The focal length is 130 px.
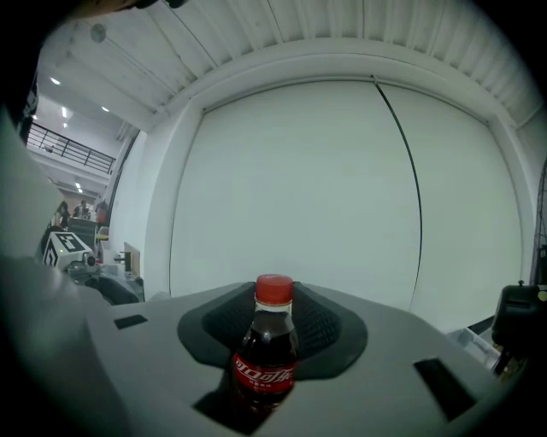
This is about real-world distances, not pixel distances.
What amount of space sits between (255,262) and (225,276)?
22.7 cm

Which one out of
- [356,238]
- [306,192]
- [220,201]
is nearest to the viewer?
[356,238]

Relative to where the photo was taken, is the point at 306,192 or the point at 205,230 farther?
the point at 205,230

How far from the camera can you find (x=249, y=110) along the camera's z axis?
2.872 feet

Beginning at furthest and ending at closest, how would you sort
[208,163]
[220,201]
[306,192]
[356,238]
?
[208,163] > [220,201] > [306,192] > [356,238]

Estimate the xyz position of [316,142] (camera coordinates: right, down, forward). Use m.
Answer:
(0.243, -0.444, 0.665)

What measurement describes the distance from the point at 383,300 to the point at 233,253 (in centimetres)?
82.2

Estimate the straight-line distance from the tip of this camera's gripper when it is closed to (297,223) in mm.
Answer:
540

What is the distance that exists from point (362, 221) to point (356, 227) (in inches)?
1.65

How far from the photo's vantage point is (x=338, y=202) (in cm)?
58.8

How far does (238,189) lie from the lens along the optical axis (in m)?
0.763

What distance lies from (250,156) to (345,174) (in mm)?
576

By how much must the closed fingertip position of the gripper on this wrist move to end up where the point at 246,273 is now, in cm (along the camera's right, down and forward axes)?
(-14.7, 24.4, 56.1)

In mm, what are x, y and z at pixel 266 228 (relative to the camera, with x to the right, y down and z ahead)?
(-45, 47, 673)

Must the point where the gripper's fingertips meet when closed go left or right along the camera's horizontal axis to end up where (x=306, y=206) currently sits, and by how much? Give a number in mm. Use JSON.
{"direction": "right", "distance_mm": 165}

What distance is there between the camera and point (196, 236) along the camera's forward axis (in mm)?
811

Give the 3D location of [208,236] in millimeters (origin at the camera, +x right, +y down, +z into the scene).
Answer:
(-424, 113, 777)

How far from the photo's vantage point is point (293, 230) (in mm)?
631

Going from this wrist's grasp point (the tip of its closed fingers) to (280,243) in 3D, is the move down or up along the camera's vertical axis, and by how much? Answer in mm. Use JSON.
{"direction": "down", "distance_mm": 69}

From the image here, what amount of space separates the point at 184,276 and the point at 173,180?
79.0 cm

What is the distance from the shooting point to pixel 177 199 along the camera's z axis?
947mm

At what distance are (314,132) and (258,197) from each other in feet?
1.716

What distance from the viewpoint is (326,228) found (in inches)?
23.14

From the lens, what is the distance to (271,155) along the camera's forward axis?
734 millimetres

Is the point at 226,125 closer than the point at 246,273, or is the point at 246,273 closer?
the point at 246,273

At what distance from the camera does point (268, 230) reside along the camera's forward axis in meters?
0.667

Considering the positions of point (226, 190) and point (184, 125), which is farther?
point (184, 125)
